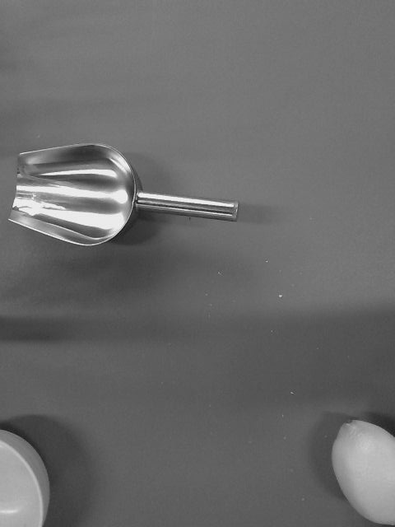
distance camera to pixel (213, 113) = 391 mm
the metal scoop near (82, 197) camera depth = 380 mm
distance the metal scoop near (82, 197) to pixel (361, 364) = 323 mm
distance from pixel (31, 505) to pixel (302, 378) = 304 mm
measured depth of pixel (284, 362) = 382 mm
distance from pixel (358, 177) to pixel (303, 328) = 160 mm
